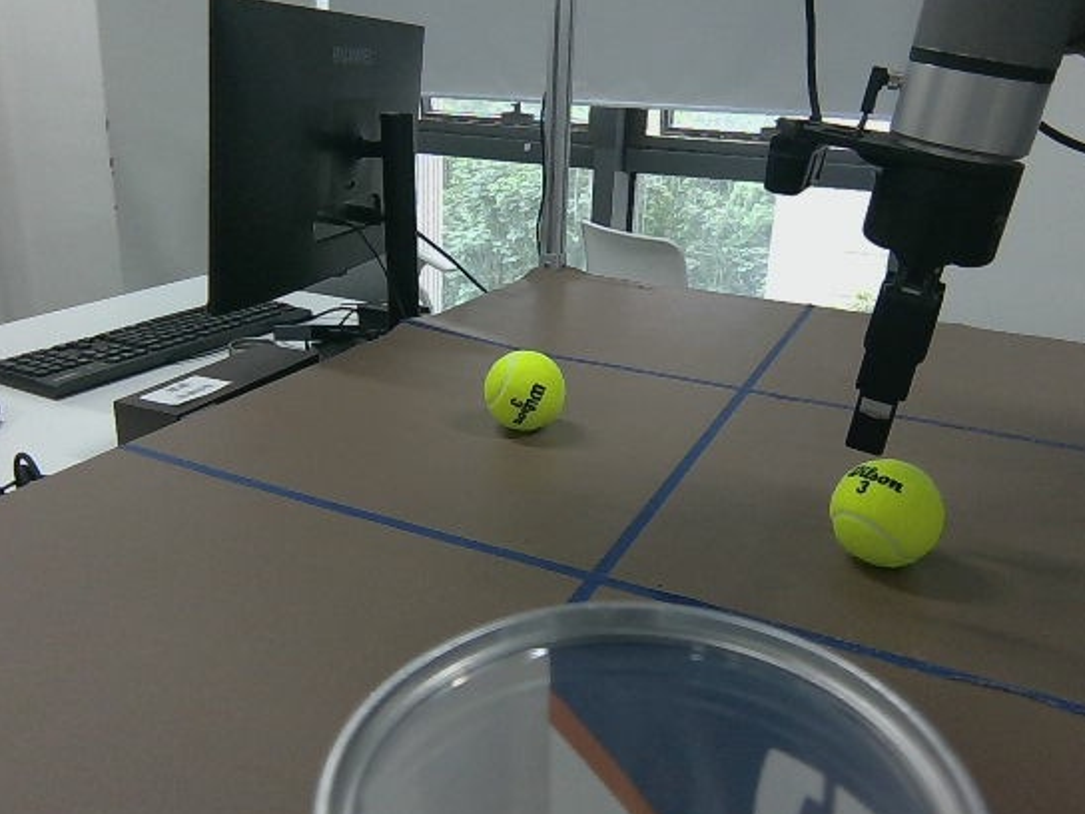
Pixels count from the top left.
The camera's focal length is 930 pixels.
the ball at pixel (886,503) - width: 6.8 centimeters
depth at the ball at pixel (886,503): 56.6 centimeters
